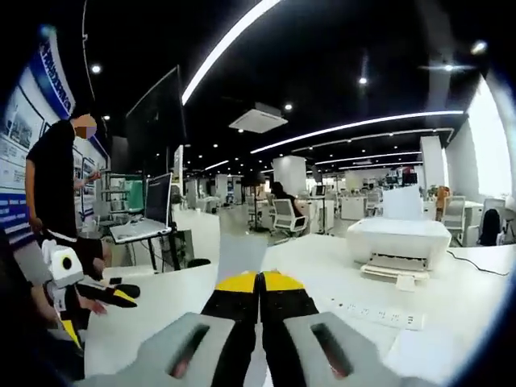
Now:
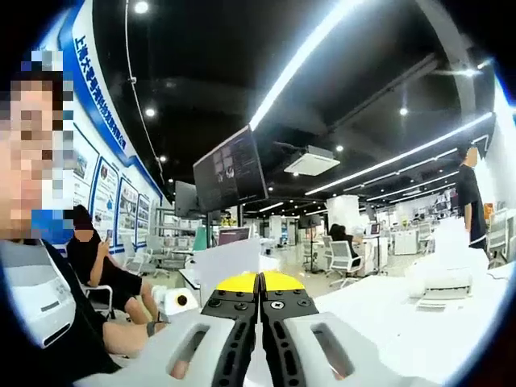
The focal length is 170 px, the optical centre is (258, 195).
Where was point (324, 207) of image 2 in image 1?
[270, 167]
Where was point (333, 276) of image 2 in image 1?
[278, 236]
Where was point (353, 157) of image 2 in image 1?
[302, 118]
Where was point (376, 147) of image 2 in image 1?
[328, 111]
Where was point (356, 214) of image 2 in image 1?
[303, 175]
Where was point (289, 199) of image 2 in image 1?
[234, 157]
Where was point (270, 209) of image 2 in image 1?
[216, 167]
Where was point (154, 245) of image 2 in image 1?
[101, 211]
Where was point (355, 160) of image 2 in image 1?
[304, 121]
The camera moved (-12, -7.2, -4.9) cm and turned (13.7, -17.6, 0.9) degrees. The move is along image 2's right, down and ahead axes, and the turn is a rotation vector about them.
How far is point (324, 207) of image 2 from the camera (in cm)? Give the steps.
Match in image 1: (270, 167)
Lens distortion: small
Corrected for the turn = (270, 167) rotated by (-13.7, 17.6, -0.9) degrees = (325, 207)
Parallax in x = 325 - 324 = 1 px, too small to triangulate
Depth by eye ≈ 583.6 cm
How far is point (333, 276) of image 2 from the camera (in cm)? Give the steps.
Match in image 1: (278, 236)
Lens distortion: too large to triangulate
Depth by eye ≈ 333.9 cm
